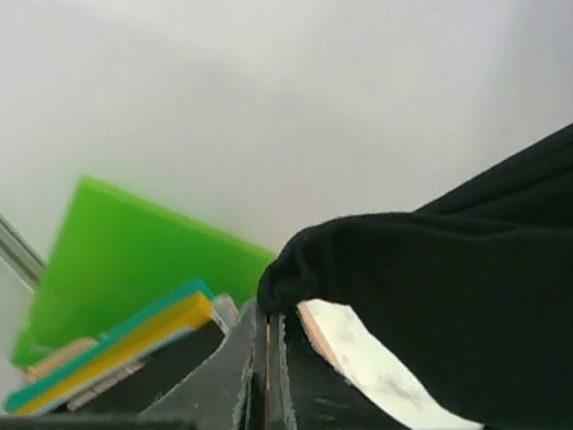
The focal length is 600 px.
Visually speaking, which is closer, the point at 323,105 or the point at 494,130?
the point at 323,105

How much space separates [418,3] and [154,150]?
407 millimetres

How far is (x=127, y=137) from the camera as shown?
793 mm

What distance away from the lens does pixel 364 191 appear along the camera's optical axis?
946 mm

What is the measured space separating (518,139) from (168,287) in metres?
0.604

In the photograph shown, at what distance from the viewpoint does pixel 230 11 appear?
75.1 centimetres

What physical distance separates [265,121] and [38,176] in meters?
0.314

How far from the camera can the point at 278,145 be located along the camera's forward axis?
86.1 centimetres

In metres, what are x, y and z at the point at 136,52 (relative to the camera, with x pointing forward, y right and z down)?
(0.744, -0.187, -0.201)

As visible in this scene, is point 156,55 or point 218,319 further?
point 156,55

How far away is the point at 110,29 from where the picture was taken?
28.45 inches

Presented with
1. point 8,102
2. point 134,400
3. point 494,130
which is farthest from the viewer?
point 494,130

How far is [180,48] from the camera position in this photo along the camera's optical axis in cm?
75.5

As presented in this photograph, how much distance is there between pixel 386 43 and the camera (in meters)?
0.830

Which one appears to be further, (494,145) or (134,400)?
(494,145)

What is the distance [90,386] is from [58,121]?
14.01 inches

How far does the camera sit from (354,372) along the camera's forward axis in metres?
0.858

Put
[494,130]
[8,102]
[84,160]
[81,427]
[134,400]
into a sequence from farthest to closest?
1. [494,130]
2. [84,160]
3. [8,102]
4. [134,400]
5. [81,427]

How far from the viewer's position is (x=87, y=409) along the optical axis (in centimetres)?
56.5

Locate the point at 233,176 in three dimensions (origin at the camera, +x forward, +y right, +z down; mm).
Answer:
(865, -76, -56)

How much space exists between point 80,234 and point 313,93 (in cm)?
36.5

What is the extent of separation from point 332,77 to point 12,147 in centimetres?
43.4

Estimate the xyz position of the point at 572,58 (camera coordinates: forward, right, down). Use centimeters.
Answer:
(92.7, 43.8, -23.9)
